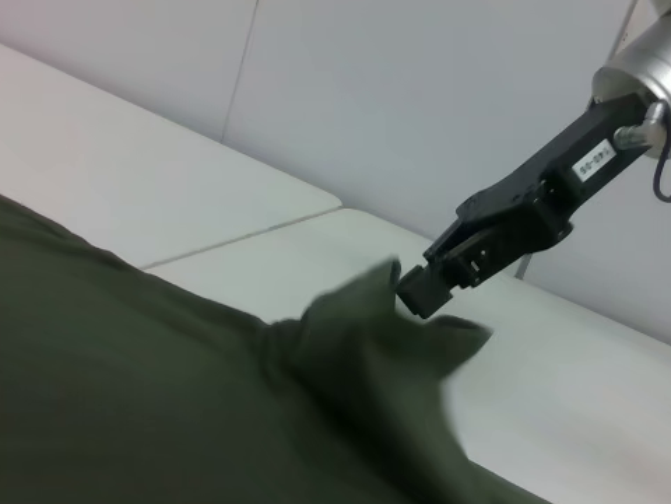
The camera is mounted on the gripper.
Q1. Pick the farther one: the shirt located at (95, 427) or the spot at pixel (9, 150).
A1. The spot at pixel (9, 150).

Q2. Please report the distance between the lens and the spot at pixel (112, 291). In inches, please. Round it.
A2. About 21 inches.

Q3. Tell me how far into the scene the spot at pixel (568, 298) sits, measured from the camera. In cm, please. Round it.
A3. About 84 centimetres.

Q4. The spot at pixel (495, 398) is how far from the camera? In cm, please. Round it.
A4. About 58 centimetres.

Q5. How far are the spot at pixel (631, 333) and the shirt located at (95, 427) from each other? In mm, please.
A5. About 559 millimetres.

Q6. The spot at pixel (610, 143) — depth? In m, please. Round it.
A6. About 0.48 metres.

